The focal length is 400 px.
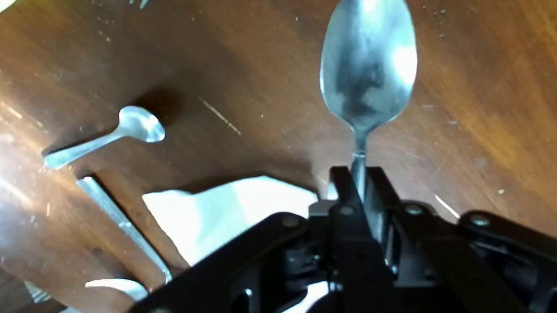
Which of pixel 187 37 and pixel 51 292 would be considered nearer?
pixel 187 37

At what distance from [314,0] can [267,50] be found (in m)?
0.04

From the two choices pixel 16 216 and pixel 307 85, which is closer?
pixel 307 85

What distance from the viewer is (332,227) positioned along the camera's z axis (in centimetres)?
11.8

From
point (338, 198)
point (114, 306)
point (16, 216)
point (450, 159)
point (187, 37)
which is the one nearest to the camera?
point (338, 198)

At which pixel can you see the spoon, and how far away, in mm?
[368, 56], 146 mm

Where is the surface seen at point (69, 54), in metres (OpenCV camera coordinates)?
(-0.135, -0.066, 0.260)

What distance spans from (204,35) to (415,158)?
6.15 inches

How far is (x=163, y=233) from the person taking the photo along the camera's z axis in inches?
14.25

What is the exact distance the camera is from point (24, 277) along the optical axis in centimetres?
45.7

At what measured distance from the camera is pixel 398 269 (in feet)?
0.41

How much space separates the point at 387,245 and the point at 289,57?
0.454 feet

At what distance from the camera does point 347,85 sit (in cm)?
15.2

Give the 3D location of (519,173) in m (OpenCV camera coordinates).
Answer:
(0.157, 0.011, 0.258)

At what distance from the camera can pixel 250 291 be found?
101 millimetres

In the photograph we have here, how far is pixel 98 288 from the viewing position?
1.455 ft

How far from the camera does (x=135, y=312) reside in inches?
3.40

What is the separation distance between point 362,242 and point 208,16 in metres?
0.17
